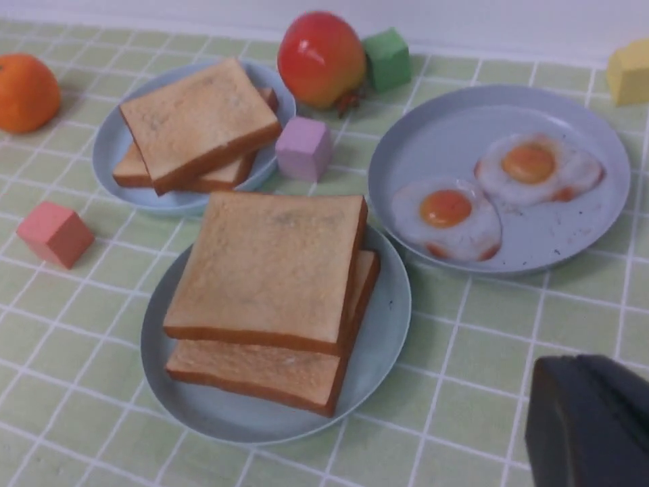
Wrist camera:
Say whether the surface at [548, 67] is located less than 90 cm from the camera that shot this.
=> Yes.
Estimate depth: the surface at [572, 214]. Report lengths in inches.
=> Roughly 17.1 in.
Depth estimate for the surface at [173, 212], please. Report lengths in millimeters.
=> Roughly 495 mm.
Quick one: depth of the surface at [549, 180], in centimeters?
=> Roughly 44.9 cm.
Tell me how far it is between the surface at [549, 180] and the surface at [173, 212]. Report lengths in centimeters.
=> Roughly 29.1 cm.
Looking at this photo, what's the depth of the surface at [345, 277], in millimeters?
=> Roughly 387 mm.
